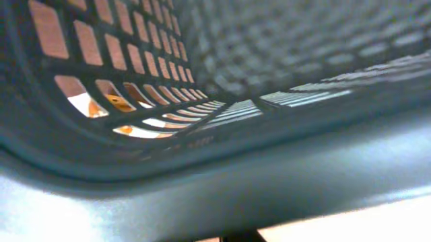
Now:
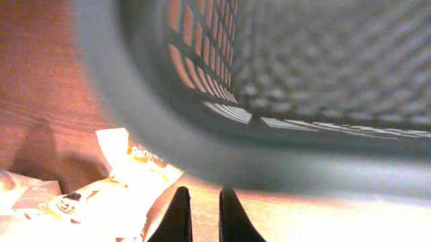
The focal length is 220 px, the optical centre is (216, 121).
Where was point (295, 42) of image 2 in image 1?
out of view
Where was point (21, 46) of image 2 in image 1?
out of view
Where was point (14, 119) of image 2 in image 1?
out of view
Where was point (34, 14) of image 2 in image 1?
out of view
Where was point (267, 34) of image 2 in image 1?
out of view
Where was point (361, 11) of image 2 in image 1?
out of view
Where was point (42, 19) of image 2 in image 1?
out of view
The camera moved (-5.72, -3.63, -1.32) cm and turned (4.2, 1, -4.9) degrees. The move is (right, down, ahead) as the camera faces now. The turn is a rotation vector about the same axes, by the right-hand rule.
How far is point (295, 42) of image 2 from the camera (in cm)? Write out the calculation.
Match in image 1: out of view, so can't triangulate
Estimated depth: about 30.9 cm
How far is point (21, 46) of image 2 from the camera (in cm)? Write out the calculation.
Match in image 1: out of view, so can't triangulate
Estimated depth: about 41.1 cm
